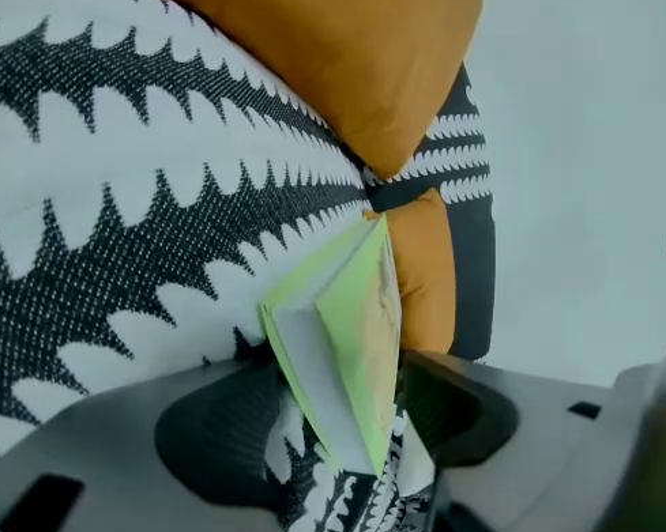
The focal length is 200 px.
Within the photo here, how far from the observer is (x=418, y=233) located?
313mm

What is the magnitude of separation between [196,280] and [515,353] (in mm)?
935

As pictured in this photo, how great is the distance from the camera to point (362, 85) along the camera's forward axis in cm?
14.3

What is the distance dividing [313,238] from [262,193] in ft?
0.18

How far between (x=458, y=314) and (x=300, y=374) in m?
0.53

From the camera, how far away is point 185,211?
0.186 feet

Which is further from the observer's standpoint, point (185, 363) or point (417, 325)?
point (417, 325)

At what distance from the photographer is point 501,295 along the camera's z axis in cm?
51.4

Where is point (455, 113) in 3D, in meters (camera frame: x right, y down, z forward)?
(0.253, -0.316, 0.322)

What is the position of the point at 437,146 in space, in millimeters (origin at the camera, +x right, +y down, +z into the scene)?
(212, -244, 350)

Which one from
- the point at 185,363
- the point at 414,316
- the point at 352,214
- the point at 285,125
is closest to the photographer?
the point at 185,363

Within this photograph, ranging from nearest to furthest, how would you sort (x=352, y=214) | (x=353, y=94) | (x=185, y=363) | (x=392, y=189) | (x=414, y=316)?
(x=185, y=363)
(x=353, y=94)
(x=352, y=214)
(x=414, y=316)
(x=392, y=189)

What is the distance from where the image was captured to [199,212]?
6.2cm

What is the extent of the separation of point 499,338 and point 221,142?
33.42 inches

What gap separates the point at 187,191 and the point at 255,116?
6.5 centimetres

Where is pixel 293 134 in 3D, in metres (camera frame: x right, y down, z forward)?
(-0.029, -0.093, 0.128)

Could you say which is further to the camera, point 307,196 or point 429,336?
point 429,336

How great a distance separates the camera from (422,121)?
10.27 inches

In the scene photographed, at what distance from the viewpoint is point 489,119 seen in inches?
13.63

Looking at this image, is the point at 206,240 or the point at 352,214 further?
the point at 352,214

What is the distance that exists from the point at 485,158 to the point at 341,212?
0.41 meters

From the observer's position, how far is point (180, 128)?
0.173 feet

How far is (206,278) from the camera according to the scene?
2.48 inches
